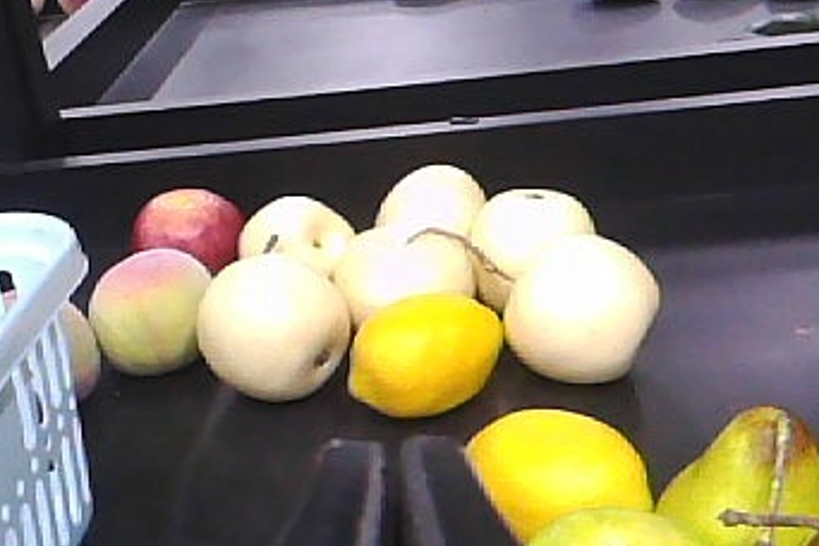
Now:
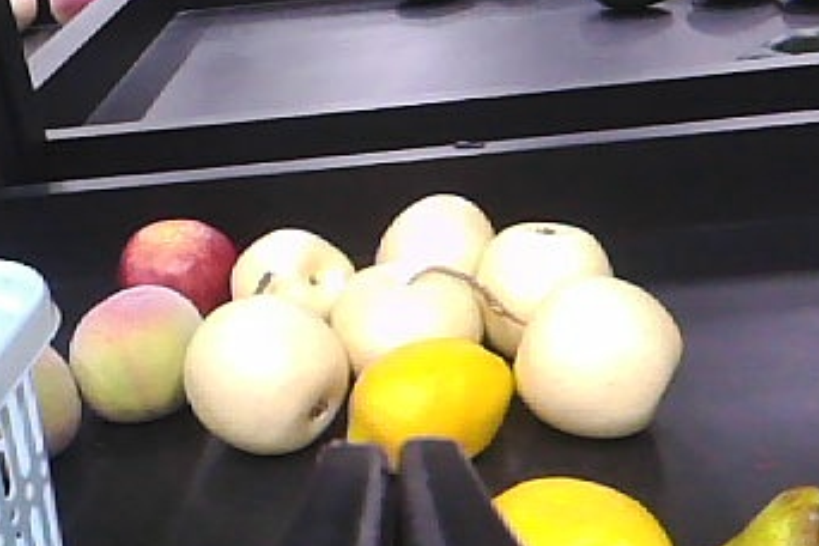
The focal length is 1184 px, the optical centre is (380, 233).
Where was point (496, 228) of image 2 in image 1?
[488, 195]
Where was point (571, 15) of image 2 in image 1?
[563, 3]
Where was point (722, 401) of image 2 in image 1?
[697, 351]
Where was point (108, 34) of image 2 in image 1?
[116, 22]
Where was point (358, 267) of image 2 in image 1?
[358, 230]
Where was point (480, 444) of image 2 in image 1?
[472, 389]
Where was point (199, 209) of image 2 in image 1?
[208, 180]
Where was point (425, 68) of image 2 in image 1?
[422, 52]
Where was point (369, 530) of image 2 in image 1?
on the gripper
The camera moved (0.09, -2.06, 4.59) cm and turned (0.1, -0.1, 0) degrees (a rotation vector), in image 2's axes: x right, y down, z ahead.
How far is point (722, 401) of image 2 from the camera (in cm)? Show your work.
Match in image 1: (697, 351)
Lens distortion: small
Without the rotation = (697, 351) rotated by (-0.1, 0.1, 0) degrees = (699, 353)
Parallax in y = 353 - 401 = -48 px
Pixels from centre = 353 - 233 = 120 px
Depth = (focal length · move down - pixels from centre · move ahead) / parallax = (1184 · (-2.06) - 120 · 4.59) / (-48) = (-2439.04 - 550.8) / (-48) = -2989.84 / (-48) = 62.3 cm
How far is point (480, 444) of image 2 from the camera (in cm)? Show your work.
Match in image 1: (472, 389)
Lens distortion: small
Without the rotation = (472, 389) rotated by (-0.1, 0.1, 0) degrees = (474, 391)
Parallax in y = 391 - 444 = -53 px
Pixels from centre = 391 - 233 = 158 px
Depth = (focal length · move down - pixels from centre · move ahead) / parallax = (1184 · (-2.06) - 158 · 4.59) / (-53) = (-2439.04 - 725.22) / (-53) = -3164.26 / (-53) = 59.7 cm
